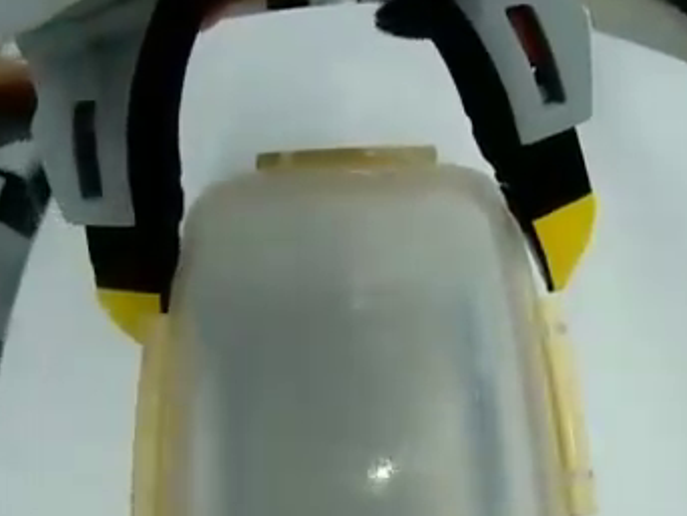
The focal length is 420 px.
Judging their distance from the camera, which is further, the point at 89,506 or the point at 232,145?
the point at 232,145

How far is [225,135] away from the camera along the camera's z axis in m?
0.27

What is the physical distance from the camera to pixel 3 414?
16.9cm

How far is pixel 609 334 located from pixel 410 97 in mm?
200

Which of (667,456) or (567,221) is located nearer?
(567,221)

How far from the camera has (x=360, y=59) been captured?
0.32 m

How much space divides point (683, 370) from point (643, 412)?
41 millimetres

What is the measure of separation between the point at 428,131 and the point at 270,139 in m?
0.10

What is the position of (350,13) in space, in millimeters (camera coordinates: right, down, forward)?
(4, -249, 375)

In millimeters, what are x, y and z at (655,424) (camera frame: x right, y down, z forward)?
(150, 71, 152)

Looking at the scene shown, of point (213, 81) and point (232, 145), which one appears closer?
point (232, 145)

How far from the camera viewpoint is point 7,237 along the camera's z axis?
0.22 m

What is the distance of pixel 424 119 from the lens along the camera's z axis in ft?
0.88

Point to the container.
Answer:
(360, 462)

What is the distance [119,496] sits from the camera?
0.483ft

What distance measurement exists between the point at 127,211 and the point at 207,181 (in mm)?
155

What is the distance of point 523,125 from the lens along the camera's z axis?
8.6 centimetres

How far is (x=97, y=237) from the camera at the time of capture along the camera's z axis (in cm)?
10.0
